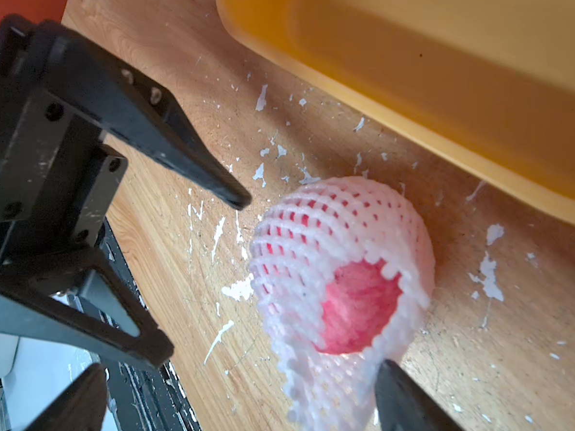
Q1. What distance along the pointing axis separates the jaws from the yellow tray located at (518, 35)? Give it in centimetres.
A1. 10.4 centimetres

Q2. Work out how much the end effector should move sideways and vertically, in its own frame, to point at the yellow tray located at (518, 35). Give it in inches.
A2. right by 5.0 inches, up by 3.2 inches

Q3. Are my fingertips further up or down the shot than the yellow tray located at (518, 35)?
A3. down

